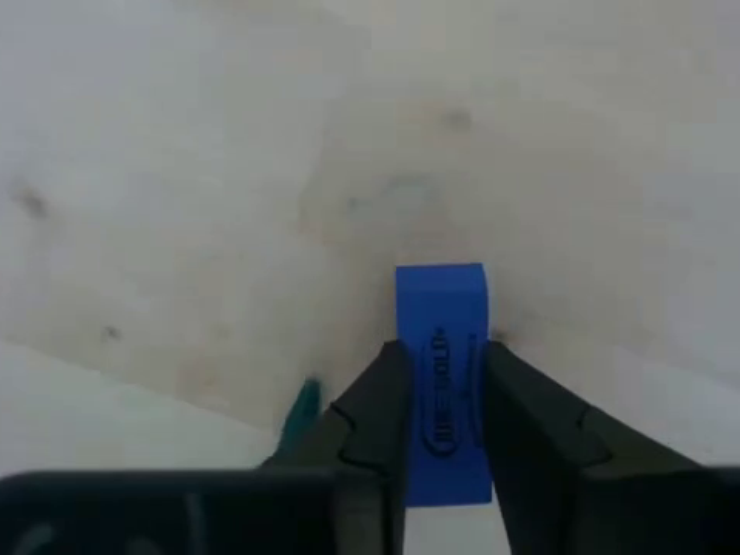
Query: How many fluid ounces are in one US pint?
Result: 16 US fluid ounces
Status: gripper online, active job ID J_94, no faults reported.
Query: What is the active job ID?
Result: J_94
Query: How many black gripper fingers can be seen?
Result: There are two black gripper fingers.
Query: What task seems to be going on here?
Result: Gripping a small blue block
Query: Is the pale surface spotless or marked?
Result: Marked with dark spots
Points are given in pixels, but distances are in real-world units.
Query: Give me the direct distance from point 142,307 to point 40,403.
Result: 3.4 centimetres
